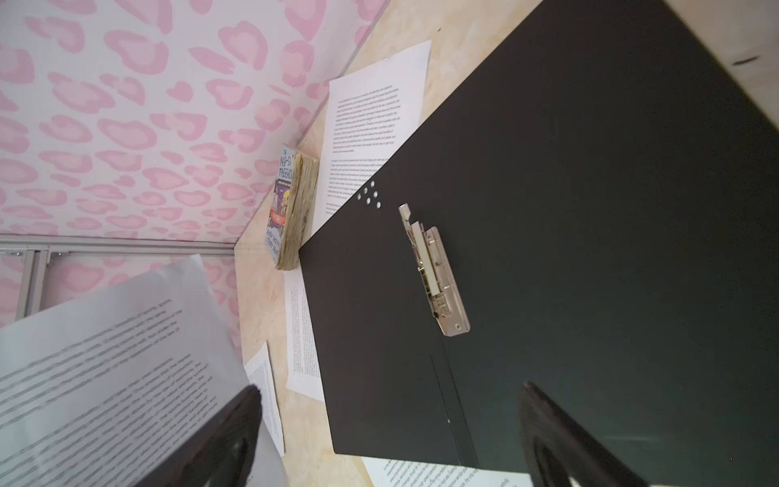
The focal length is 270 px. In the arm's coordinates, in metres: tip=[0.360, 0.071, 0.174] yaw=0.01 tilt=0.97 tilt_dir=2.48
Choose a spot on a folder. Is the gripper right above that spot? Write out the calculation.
Folder: at (590, 211)
Where the gripper would land: (547, 327)
Offset right in the image ≈ 0.030 m
Offset up in the image ≈ 0.078 m
Image right, in the arm's axes = (cos(yaw), sin(yaw)) = (cos(0.01), sin(0.01)) = (1.000, 0.010)
Image up, in the arm's axes = (-sin(yaw), cos(yaw)) = (-0.010, 1.000)
Move = offset right × image right + offset up × image up = 0.030 × (1.000, 0.010) + 0.078 × (-0.010, 1.000) = (0.029, 0.078) m
New position = tip + move = (0.360, 0.071) + (0.029, 0.078) = (0.389, 0.149) m
Distance to move = √(0.029² + 0.078²) = 0.083 m
Lined up (within 0.02 m)? 0.083 ≥ 0.02, so no
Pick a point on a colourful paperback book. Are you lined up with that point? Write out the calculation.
Colourful paperback book: at (290, 211)
Where the gripper would land: (547, 327)
Offset right in the image ≈ -0.380 m
Offset up in the image ≈ 0.131 m
Image right, in the arm's axes = (cos(yaw), sin(yaw)) = (cos(0.01), sin(0.01)) = (1.000, 0.010)
Image up, in the arm's axes = (-sin(yaw), cos(yaw)) = (-0.010, 1.000)
Move = offset right × image right + offset up × image up = -0.380 × (1.000, 0.010) + 0.131 × (-0.010, 1.000) = (-0.381, 0.127) m
New position = tip + move = (0.360, 0.071) + (-0.381, 0.127) = (-0.021, 0.198) m
Distance to move = √((-0.381)² + 0.127²) = 0.402 m
Lined up (within 0.02 m)? 0.402 ≥ 0.02, so no
